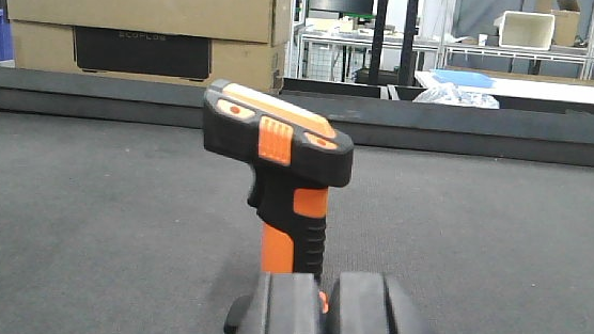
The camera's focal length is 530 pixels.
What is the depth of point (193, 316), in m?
0.413
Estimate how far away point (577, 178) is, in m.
0.841
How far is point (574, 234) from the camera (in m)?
0.626
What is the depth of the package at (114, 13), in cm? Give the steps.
Real size: about 49.5 cm
Endpoints: (7, 4), (290, 29)
Size in pixels = sqrt((290 - 7)^2 + (29 - 4)^2) = 284 px
Distance from the camera = focal length * real size / size in pixels = 530 * 49.5 / 284 = 92.4 cm
